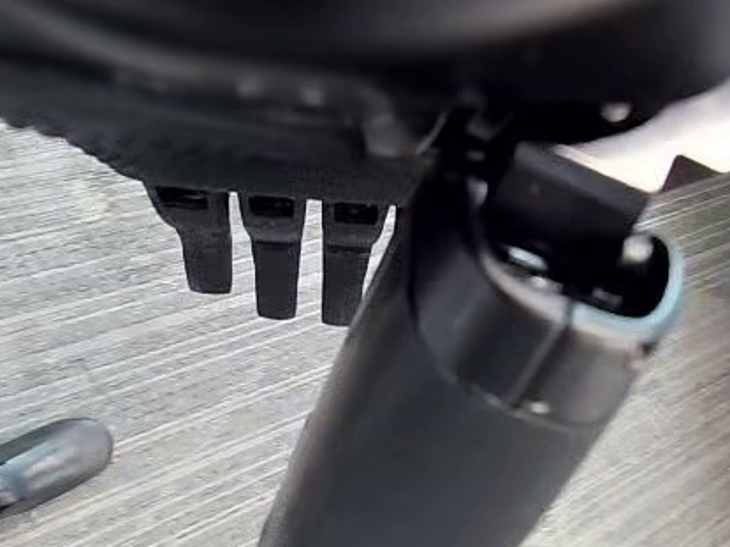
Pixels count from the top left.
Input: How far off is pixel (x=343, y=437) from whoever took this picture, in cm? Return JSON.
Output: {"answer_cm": 6.9}
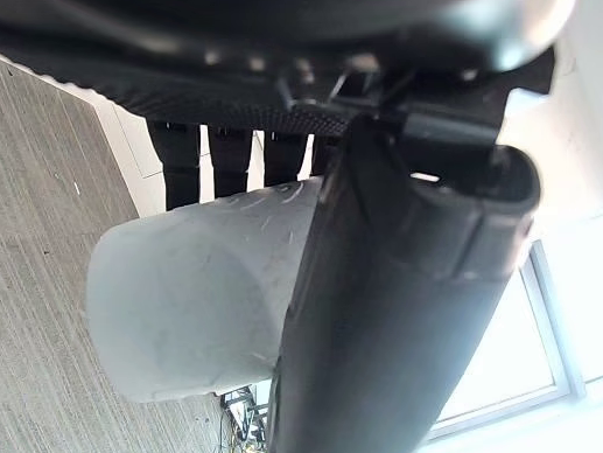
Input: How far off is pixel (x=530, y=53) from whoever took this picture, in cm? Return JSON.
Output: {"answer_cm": 5.3}
